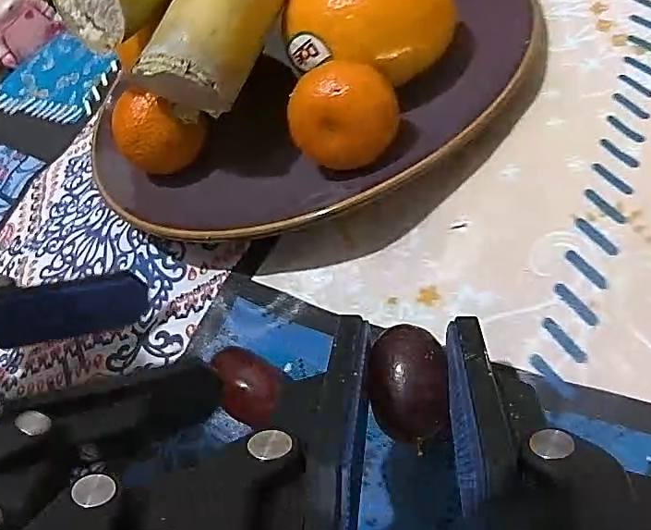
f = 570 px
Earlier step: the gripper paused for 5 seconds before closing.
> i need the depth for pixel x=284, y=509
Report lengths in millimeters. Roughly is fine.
74 mm
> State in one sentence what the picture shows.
The picture shows a black gripper around a dark oval fruit, with a plate of citrus fruit on a patterned cloth behind it.
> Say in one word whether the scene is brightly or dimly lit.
Bright
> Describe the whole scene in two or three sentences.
A dark plate holding orange citrus fruits and a pale, thick cut stalk sits on a table covered with patterned fabric. In the foreground, black gripper jaws are positioned on either side of a dark, oval, grape-like fruit. A second, redder fruit of similar shape is partly hidden behind the gripper on the left.
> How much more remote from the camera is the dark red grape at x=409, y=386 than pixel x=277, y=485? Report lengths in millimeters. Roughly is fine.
38 mm
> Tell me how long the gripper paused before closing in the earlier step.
The gripper paused for 5 seconds before closing.
